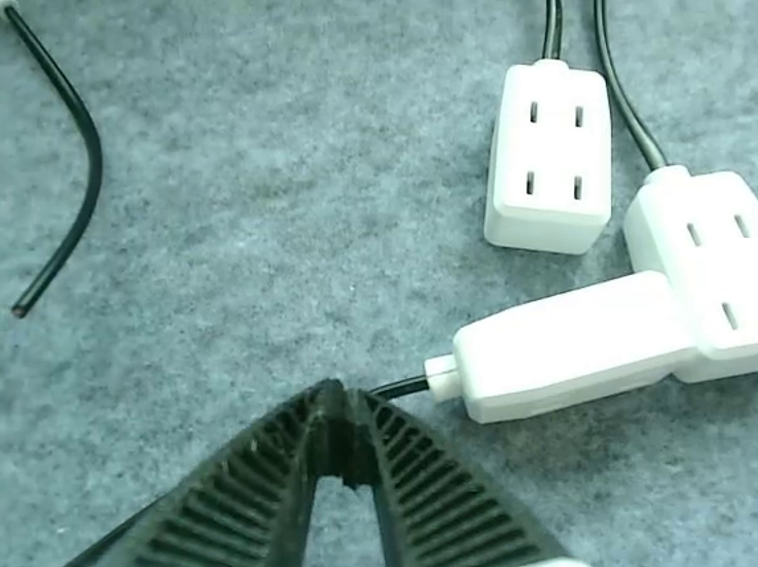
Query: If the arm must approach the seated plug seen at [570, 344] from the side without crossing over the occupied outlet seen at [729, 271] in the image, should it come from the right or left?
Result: Left
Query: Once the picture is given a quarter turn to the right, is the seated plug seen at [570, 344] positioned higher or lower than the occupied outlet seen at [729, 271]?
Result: Higher
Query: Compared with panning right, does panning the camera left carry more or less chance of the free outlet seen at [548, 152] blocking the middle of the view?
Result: Less
